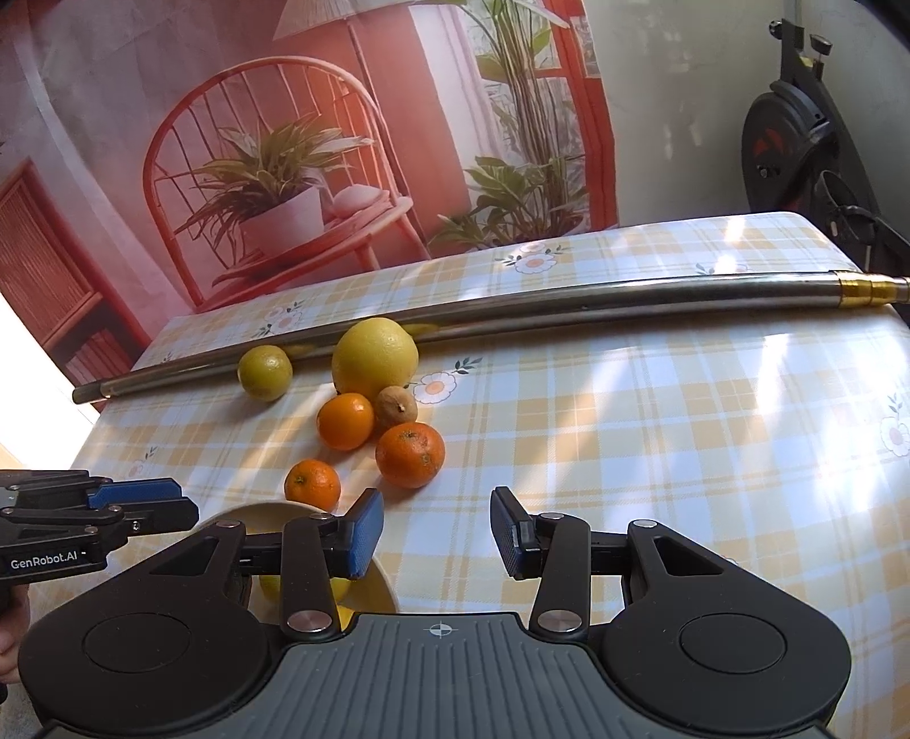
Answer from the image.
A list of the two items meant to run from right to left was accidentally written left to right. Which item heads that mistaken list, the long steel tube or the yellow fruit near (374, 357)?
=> The yellow fruit
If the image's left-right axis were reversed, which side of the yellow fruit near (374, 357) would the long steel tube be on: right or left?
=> Left
